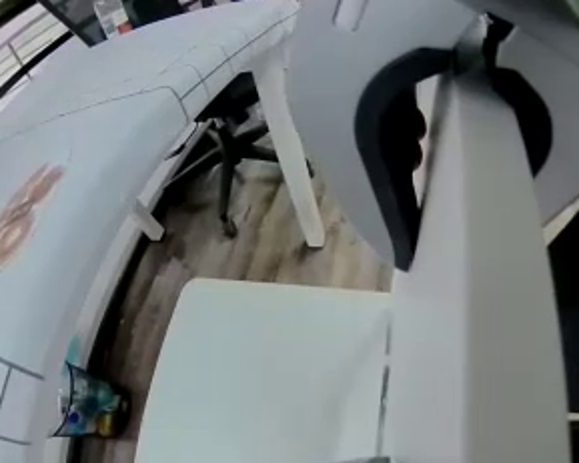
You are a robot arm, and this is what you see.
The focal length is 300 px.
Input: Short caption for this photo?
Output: White furniture on a wood-look floor
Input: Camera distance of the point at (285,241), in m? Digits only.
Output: 1.132
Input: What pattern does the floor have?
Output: It has a brownish-grey wood-plank pattern.
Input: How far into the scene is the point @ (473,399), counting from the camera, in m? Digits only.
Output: 0.041
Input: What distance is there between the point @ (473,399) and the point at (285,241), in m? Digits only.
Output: 1.091
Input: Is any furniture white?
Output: Yes, several pieces are.
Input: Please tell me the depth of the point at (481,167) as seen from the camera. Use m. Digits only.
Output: 0.056
